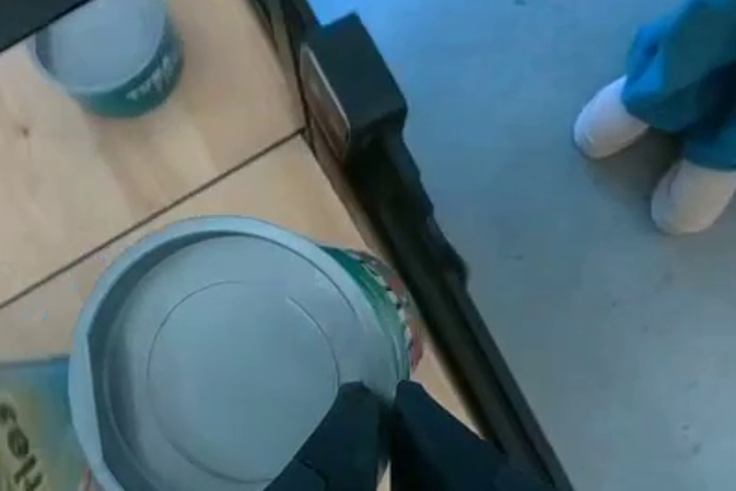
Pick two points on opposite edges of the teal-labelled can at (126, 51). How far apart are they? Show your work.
Physical size: about 5.6 cm
Edge pixels: (64, 88), (171, 25)
Size in pixels = sqrt((171 - 64)^2 + (88 - 25)^2) = 124 px
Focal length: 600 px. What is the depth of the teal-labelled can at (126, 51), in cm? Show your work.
Distance = focal length * physical size / size in pixels = 600 * 5.6 / 124 = 27.1 cm
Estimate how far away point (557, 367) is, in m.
1.12
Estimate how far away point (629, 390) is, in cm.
110.6
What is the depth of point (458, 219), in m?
1.15
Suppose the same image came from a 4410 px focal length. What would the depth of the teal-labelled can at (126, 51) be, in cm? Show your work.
Distance = focal length * physical size / size in pixels = 4410 * 5.6 / 124 = 199.2 cm
